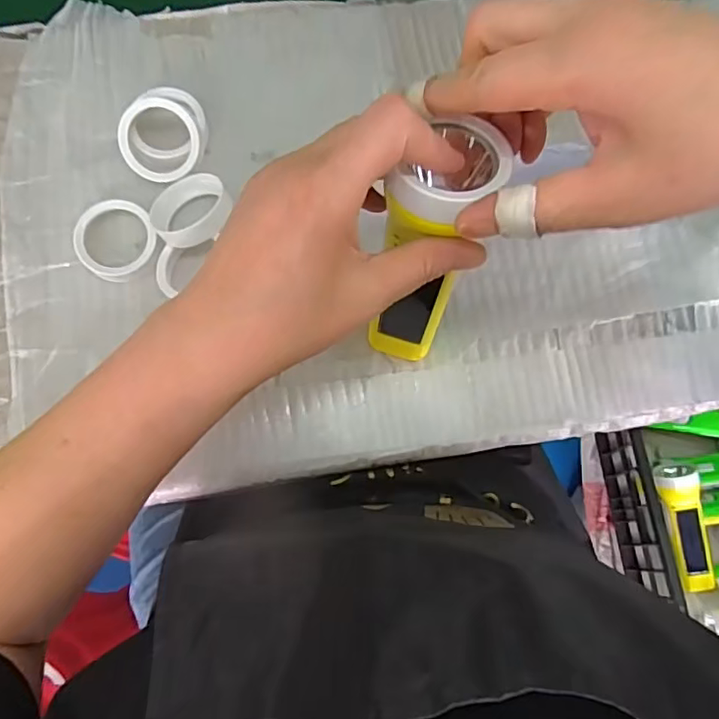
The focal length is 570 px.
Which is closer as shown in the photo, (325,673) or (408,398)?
(325,673)

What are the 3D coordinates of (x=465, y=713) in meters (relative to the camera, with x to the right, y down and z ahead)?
(0.032, 0.108, 0.176)

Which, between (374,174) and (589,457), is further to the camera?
(589,457)

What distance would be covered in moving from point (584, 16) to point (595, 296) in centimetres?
24.4

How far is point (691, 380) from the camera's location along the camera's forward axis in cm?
40.0

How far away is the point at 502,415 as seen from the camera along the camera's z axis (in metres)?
0.387

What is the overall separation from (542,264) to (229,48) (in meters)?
0.267

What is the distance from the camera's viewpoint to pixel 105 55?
1.300ft

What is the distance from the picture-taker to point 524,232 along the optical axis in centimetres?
22.2

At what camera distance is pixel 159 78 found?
401mm

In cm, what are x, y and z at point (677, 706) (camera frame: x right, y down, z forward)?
(10.4, 11.4, 18.8)

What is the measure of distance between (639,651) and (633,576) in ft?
2.219

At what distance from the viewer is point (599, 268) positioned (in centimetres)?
40.5

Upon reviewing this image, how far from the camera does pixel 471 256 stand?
25.4cm

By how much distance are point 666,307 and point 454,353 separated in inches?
6.08

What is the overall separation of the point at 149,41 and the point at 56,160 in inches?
4.14

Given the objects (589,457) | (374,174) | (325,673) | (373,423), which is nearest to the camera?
(325,673)

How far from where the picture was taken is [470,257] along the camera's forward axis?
254 mm

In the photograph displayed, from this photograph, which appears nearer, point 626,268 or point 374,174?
point 374,174

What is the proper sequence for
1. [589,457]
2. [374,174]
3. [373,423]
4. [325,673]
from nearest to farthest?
[325,673]
[374,174]
[373,423]
[589,457]

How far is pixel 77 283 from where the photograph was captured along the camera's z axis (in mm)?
379

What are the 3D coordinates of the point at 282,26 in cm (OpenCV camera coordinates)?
(-5.4, -23.3, 40.3)

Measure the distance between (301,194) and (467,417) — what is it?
222 millimetres
